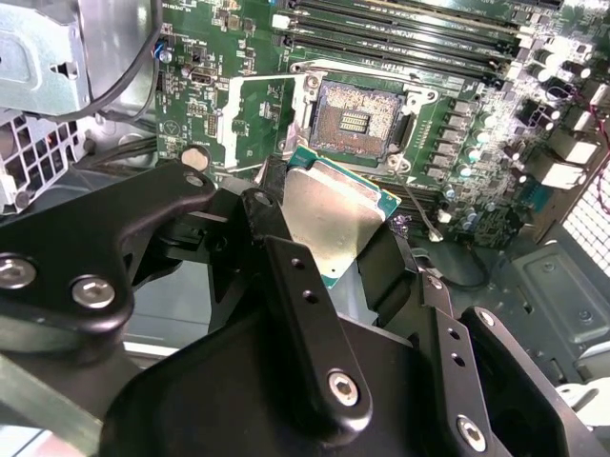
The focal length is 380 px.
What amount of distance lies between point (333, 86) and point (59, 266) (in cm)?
22.4

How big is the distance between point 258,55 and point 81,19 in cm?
12.0

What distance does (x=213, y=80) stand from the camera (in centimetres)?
25.7

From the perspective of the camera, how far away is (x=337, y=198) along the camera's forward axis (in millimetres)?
138

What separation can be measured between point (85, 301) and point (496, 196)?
0.31 meters

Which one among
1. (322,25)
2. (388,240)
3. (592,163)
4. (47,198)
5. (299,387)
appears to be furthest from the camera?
(47,198)

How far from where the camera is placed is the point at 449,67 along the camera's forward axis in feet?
0.81

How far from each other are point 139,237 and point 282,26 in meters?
0.19

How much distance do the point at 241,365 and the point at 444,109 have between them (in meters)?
0.25

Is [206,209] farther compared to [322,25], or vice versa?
[322,25]

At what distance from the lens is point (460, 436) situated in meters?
0.07

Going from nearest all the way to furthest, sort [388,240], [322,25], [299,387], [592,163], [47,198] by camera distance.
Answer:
[299,387]
[388,240]
[322,25]
[592,163]
[47,198]

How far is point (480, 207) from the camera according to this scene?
1.026 ft

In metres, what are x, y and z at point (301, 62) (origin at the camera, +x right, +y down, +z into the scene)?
(-0.001, -0.108, 0.248)

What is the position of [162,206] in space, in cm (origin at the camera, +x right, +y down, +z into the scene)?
(-3.5, -0.5, 9.2)

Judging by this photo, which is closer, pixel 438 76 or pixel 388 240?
pixel 388 240

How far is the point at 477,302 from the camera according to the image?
0.28 meters

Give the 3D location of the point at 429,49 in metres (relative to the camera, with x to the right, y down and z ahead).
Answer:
(0.081, -0.114, 0.241)

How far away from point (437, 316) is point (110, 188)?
0.285 feet

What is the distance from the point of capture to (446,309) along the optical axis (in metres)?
0.11

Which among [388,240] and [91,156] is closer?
[388,240]

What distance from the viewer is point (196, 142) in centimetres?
28.6

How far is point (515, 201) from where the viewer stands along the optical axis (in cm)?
30.8
